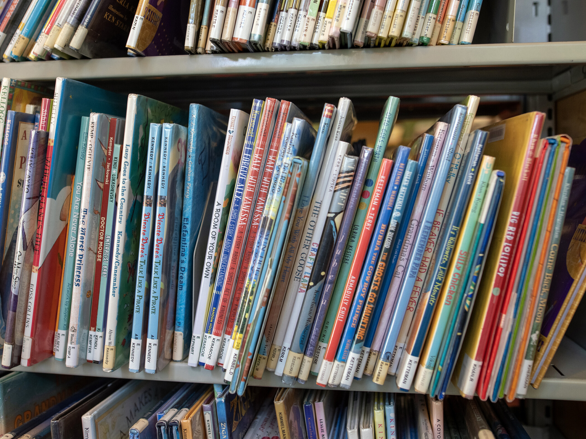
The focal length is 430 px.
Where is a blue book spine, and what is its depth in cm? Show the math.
Location: (420, 241)
Opposite edges: (378, 381), (462, 105)
Size in pixels = √((462 - 378)² + (381 - 105)²) = 288 px
Actual size ≈ 28.0 cm
Depth = focal length × actual size / size in pixels = 430 × 28.0 / 288 = 41.8 cm
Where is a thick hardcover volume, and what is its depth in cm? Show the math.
Location: (57, 211)
Opposite edges: (31, 364), (78, 82)
Size in pixels = √((78 - 31)² + (364 - 82)²) = 286 px
Actual size ≈ 31.0 cm
Depth = focal length × actual size / size in pixels = 430 × 31.0 / 286 = 46.6 cm
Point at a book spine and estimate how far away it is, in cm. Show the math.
Location: (504, 257)
Opposite edges: (466, 393), (540, 113)
Size in pixels = √((540 - 466)² + (393 - 113)²) = 290 px
Actual size ≈ 27.1 cm
Depth = focal length × actual size / size in pixels = 430 × 27.1 / 290 = 40.2 cm
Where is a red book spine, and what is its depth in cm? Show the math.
Location: (242, 224)
Opposite edges: (211, 369), (270, 97)
Size in pixels = √((270 - 211)² + (369 - 97)²) = 278 px
Actual size ≈ 28.7 cm
Depth = focal length × actual size / size in pixels = 430 × 28.7 / 278 = 44.4 cm
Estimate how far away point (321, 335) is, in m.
0.447
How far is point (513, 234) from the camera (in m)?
0.402
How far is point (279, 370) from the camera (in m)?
0.449
